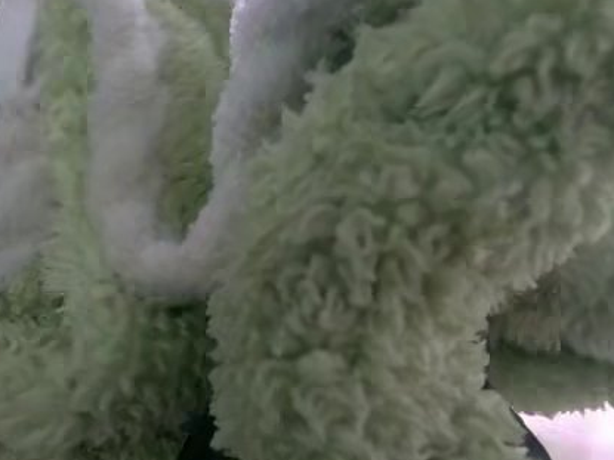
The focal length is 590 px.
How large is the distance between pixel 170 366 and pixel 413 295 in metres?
0.032

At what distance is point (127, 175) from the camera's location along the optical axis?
0.240ft

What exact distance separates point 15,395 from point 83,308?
0.045ft

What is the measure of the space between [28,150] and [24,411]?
1.53 inches

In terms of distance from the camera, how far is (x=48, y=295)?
0.245ft

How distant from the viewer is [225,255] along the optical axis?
6.1 cm

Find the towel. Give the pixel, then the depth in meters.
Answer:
(366, 330), 0.055 meters

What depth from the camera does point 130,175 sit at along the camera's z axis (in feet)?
0.240

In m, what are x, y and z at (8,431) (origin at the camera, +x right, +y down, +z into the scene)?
(-0.037, 0.025, 0.068)

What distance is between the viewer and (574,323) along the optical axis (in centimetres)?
7.9

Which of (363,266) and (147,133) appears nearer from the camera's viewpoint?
(363,266)

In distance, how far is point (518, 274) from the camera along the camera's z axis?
0.188 feet

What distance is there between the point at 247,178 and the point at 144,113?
0.076 ft

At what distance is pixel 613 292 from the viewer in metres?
0.076

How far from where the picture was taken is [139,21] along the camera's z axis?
0.081m

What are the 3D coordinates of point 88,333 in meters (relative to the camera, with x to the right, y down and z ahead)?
(-0.027, 0.013, 0.069)
